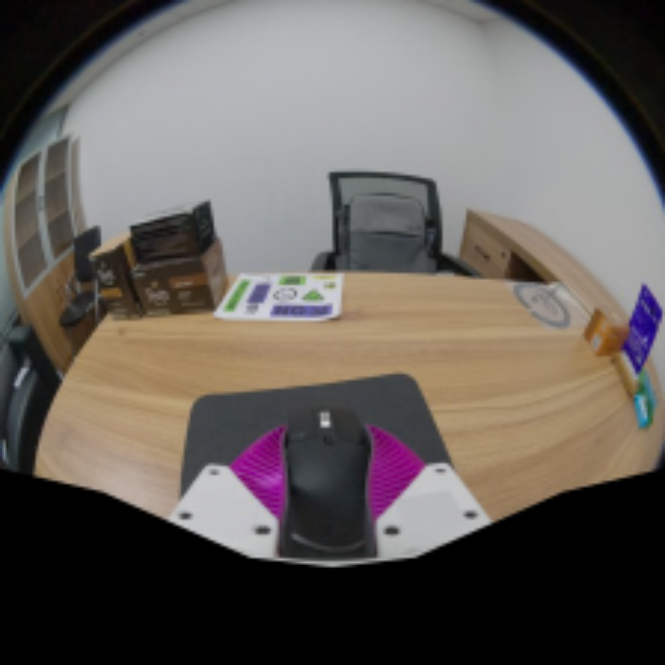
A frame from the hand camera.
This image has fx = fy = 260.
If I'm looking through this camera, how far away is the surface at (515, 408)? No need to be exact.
0.25 meters
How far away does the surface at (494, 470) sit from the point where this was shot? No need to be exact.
0.19 meters
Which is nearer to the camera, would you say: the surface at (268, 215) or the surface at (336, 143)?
The surface at (336, 143)
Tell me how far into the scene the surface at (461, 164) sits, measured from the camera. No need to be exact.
1.21 meters
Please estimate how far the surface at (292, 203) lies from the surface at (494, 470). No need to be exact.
1.59 meters
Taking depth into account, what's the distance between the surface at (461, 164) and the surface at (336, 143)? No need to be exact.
0.77 meters
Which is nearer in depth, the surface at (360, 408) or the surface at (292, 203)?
The surface at (360, 408)
